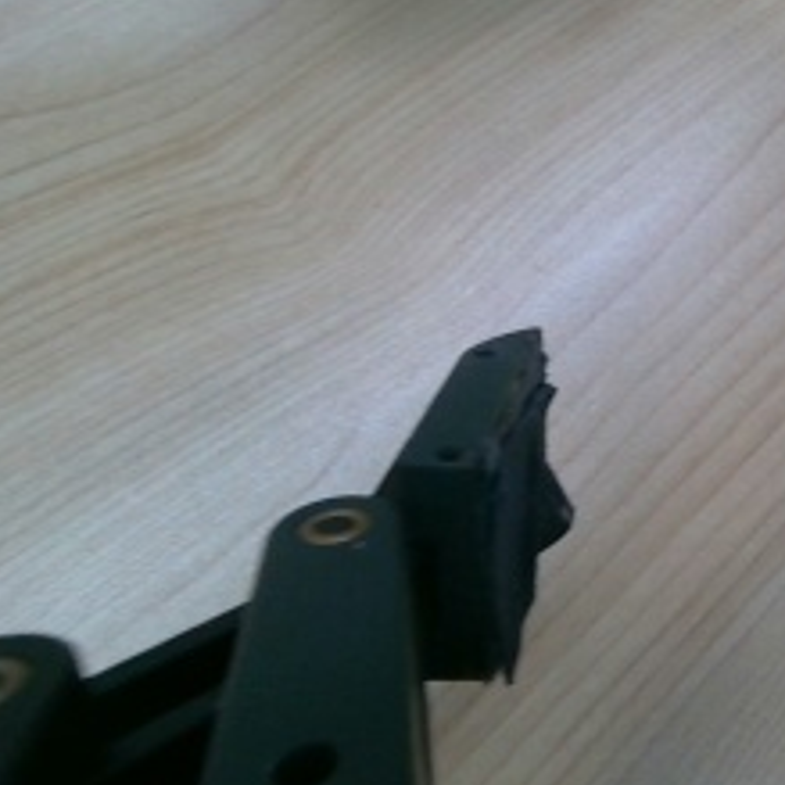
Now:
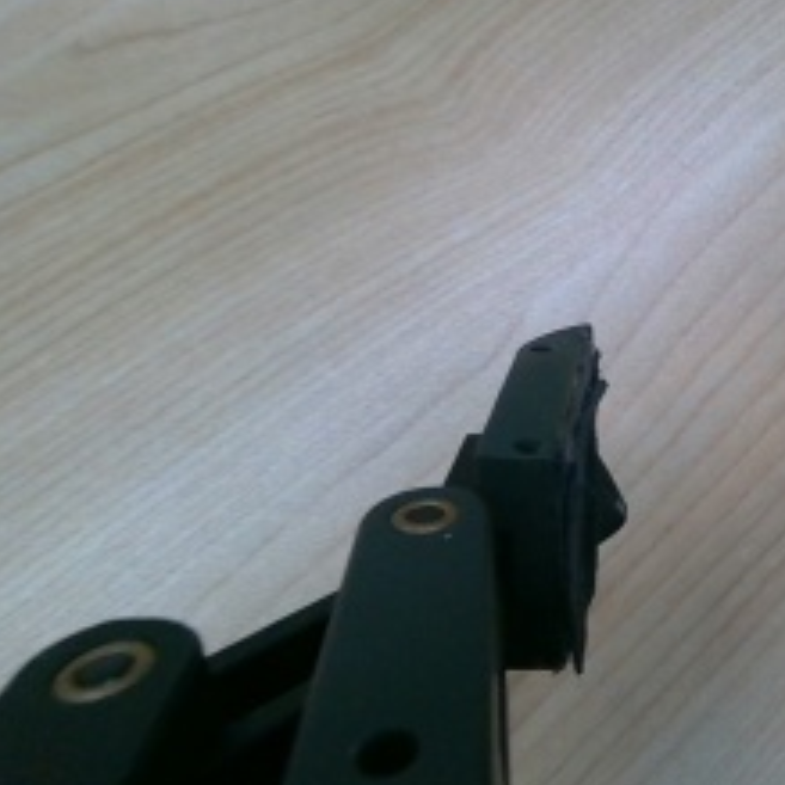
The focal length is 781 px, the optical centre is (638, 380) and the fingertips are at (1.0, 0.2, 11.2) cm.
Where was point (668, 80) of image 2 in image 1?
[523, 179]
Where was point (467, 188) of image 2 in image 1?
[301, 293]
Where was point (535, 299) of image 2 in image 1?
[371, 411]
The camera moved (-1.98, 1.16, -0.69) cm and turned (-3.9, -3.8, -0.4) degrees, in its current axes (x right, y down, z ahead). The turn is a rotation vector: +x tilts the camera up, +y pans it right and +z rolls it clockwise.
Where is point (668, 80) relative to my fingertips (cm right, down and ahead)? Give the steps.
In image 1: (523, 179)
Lens distortion: small
With the camera's turn undone = (523, 179) rotated by (3.9, 3.8, 0.4) degrees = (575, 122)
Shift in x = 575 − 668 = -93 px
Pixels from centre = 575 − 638 = -63 px
Depth = (focal length × move right − pixels from centre × move ahead) / shift = (781 × (-1.98) − (-63) × (-0.69)) / (-93) = (-1546.38 − 43.47) / (-93) = -1589.85 / (-93) = 17.1 cm
Right of the camera = (x − centre x) × depth / focal length = (668 − 638) × 17.1 / 781 = 0.7 cm
Down from the camera = (y − centre y) × depth / focal length = (80 − 380) × 17.1 / 781 = -6.6 cm
From the fingertips = (right, down, depth) − fingertips = (0.7, -6.6, 17.1) − (1.0, 0.2, 11.2) = (-0.3, -6.8, 5.9) cm
Between the fingers? no
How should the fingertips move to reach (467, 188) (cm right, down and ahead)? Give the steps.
In image 1: (301, 293)
Lens distortion: small
With the camera's turn undone = (301, 293) rotated by (3.9, 3.8, 0.4) degrees = (359, 239)
Shift in x = 359 − 467 = -108 px
Pixels from centre = 359 − 638 = -279 px
Depth = (focal length × move right − pixels from centre × move ahead) / shift = (781 × (-1.98) − (-279) × (-0.69)) / (-108) = (-1546.38 − 192.51) / (-108) = -1738.89 / (-108) = 16.1 cm
Right of the camera = (x − centre x) × depth / focal length = (467 − 638) × 16.1 / 781 = -3.5 cm
Down from the camera = (y − centre y) × depth / focal length = (188 − 380) × 16.1 / 781 = -4.0 cm
From the fingertips = (right, down, depth) − fingertips = (-3.5, -4.0, 16.1) − (1.0, 0.2, 11.2) = (-4.5, -4.2, 4.9) cm
Between the fingers? no
